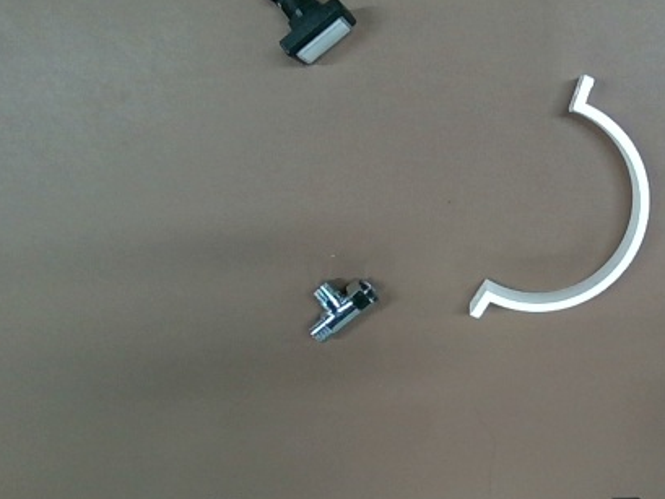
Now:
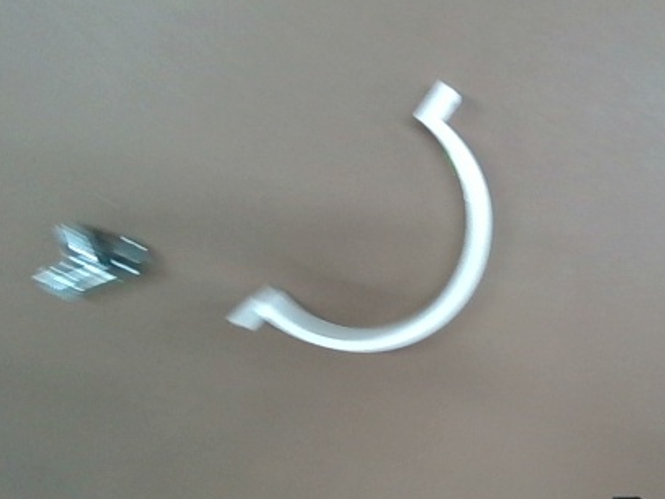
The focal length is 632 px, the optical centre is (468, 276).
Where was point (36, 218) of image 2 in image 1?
[281, 288]
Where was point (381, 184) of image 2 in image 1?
[546, 170]
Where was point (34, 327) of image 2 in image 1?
[303, 373]
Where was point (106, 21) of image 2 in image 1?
[292, 115]
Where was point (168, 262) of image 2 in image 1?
[394, 288]
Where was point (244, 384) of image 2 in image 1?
[481, 363]
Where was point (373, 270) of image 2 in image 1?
[559, 240]
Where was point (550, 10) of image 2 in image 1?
out of view
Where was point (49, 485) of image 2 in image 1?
[349, 491]
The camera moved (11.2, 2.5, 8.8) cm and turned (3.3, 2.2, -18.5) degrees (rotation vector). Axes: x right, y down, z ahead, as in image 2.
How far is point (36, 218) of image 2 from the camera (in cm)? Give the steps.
Same point in image 1: (281, 288)
Lens distortion: small
Without the rotation = (281, 288) rotated by (-3.3, -2.2, 18.5) degrees = (255, 260)
Parallax in x = 255 − 36 = 219 px
Pixels from centre = 255 − 468 = -213 px
Depth = (focal length × move right − pixels from centre × move ahead) / parallax = (632 × 11.2 − (-213) × 8.8) / 219 = (7078.4 − (-1874.4)) / 219 = 8952.8 / 219 = 40.9 cm
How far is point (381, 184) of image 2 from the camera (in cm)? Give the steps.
Same point in image 1: (546, 170)
Lens distortion: small
Without the rotation = (546, 170) rotated by (-3.3, -2.2, 18.5) degrees = (545, 233)
Parallax in x = 545 − 381 = 164 px
Pixels from centre = 545 − 468 = 77 px
Depth = (focal length × move right − pixels from centre × move ahead) / parallax = (632 × 11.2 − 77 × 8.8) / 164 = (7078.4 − 677.6) / 164 = 6400.8 / 164 = 39.0 cm
